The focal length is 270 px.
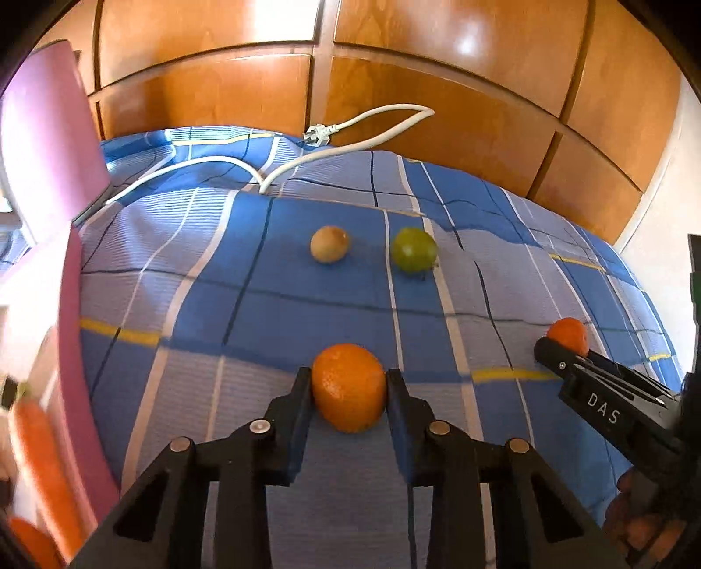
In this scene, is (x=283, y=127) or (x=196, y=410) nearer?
(x=196, y=410)

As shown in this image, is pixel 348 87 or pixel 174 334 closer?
pixel 174 334

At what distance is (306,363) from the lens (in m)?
0.14

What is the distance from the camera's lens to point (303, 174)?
0.855 feet

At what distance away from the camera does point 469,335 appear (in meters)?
0.16

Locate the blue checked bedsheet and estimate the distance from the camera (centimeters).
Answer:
(219, 272), 16.3 centimeters

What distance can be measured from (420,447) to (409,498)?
5.2cm

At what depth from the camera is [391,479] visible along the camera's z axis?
4.00 inches

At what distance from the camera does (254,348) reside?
135mm

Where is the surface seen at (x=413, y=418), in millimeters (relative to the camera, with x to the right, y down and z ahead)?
(22, 38, 82)

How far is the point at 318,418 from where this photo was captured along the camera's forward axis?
0.12m

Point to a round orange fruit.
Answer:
(348, 388)

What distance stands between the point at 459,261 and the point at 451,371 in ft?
0.34

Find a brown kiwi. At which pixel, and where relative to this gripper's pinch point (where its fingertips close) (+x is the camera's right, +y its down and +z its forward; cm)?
[329,244], offset (-1.2, -7.5, 4.5)

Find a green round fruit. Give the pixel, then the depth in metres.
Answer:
(414, 251), 0.176 metres

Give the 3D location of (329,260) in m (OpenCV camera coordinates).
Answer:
(-0.012, -0.030, 0.180)

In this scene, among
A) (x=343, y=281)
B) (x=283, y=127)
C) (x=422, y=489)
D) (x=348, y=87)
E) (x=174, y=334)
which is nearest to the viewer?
(x=422, y=489)

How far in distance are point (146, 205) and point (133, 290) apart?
117 mm

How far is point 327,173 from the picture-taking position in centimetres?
26.6

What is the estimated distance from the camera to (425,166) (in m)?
0.32

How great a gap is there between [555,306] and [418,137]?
284 mm
